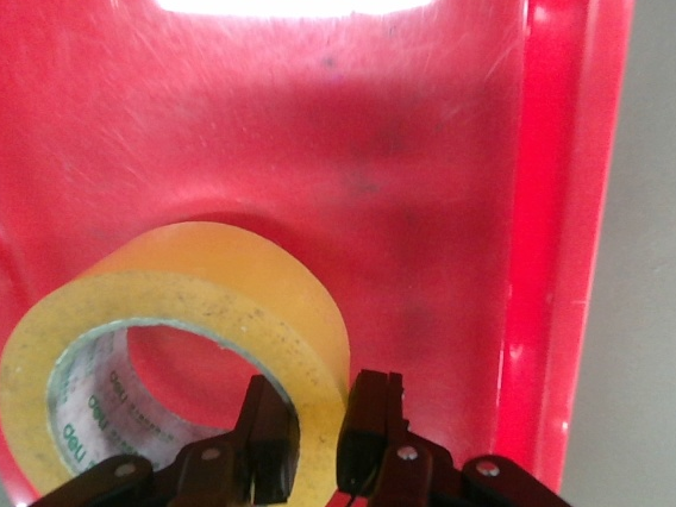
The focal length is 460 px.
Question: Which has the larger distance to the camera, the spot at [423, 338] or the spot at [39, 57]?
Answer: spot at [423, 338]

Question: Depth estimate for the spot at [381, 229], please. (Unit: mm)
Answer: 199

Question: Tell me how far into the scene the spot at [73, 298] sits, measured from the camera. (Unit: mm)
Answer: 126

Question: Let me know the depth of the spot at [306, 319]. (Unit: mm)
Answer: 137

Question: Tell me how far into the scene the spot at [401, 94] sits, measured from the camera. (Unit: mm)
Answer: 178

Question: How far back from the lens is the spot at [335, 166]? (Unit: mm)
Answer: 189

Question: how far away is the spot at [73, 298] from the spot at [335, 166]
(Unit: mm)
Answer: 106

